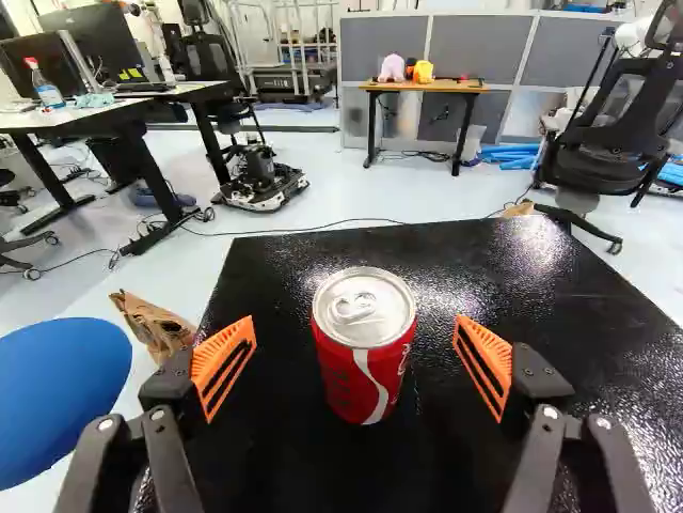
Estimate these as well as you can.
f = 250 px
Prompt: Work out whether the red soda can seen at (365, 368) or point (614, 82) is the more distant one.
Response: Point (614, 82), by depth.

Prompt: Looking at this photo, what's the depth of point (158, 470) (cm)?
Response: Its depth is about 8.5 centimetres.

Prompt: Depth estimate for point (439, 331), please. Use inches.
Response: Close to 9.4 inches.

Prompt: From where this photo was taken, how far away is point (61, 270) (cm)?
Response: About 154.3 centimetres.

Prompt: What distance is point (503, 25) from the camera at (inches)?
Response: Roughly 81.2 inches.

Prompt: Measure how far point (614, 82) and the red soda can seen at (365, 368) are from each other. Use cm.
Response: Approximately 171.0 centimetres.

